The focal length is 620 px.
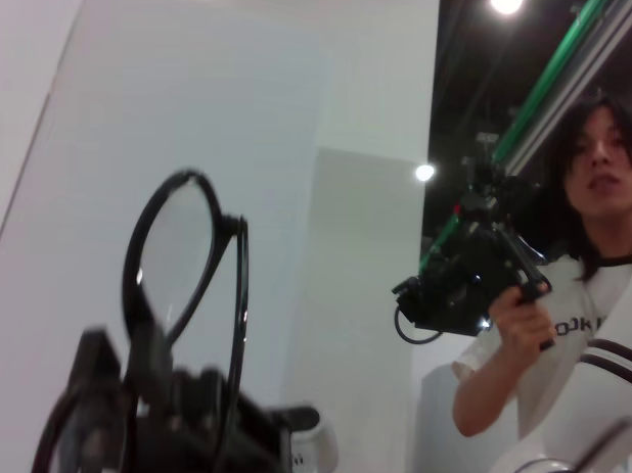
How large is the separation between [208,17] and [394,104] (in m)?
1.449

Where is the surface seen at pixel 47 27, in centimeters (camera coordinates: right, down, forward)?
(-38.3, -30.0, 89.8)

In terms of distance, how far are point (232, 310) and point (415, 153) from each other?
1576 millimetres

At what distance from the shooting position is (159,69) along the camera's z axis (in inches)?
38.16

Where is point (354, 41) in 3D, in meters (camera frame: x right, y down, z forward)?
(0.155, -0.790, 2.534)

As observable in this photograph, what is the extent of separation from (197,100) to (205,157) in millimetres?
102

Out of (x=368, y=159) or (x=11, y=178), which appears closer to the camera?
(x=11, y=178)

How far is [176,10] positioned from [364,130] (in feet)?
4.582

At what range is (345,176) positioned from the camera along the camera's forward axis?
7.490ft

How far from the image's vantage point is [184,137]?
3.033ft

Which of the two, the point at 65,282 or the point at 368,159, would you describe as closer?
the point at 65,282

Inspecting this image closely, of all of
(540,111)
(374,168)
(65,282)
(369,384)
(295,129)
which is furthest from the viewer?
(540,111)

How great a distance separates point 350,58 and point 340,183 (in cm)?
56.8

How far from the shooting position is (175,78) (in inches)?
38.07

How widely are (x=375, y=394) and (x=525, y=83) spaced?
3790mm

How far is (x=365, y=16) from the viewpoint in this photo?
2.585 meters

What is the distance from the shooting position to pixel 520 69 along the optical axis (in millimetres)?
4804

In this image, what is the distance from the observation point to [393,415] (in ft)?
6.017

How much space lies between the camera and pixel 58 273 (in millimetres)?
812

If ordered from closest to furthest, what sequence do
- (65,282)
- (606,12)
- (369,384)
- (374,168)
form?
(65,282), (369,384), (374,168), (606,12)

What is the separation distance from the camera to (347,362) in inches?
74.68

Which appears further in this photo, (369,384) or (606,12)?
(606,12)

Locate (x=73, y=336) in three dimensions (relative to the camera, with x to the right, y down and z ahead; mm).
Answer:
(-303, 125, 781)
